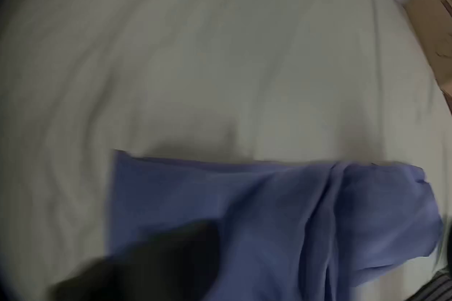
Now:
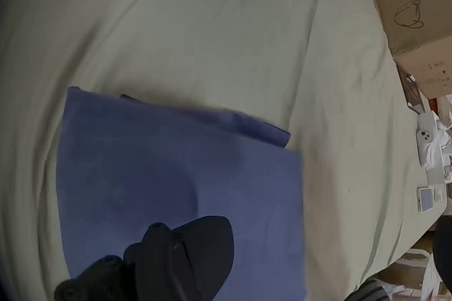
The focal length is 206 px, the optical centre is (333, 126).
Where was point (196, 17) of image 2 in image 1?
[314, 90]
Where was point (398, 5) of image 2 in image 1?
[437, 37]
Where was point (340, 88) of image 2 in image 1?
[408, 126]
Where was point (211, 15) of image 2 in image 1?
[323, 87]
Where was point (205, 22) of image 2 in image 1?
[321, 93]
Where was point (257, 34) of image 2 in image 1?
[353, 97]
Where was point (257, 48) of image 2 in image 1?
[355, 107]
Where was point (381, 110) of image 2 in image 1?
[437, 138]
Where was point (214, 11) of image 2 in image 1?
[324, 83]
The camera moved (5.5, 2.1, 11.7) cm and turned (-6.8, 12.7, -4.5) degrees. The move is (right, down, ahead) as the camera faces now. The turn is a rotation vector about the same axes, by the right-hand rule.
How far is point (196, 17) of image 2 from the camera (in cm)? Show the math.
In image 1: (314, 90)
Lens distortion: too large to triangulate
Estimated depth ~ 16.2 cm
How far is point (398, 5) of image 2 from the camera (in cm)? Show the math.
In image 1: (437, 37)
Lens distortion: too large to triangulate
Estimated depth ~ 70.6 cm
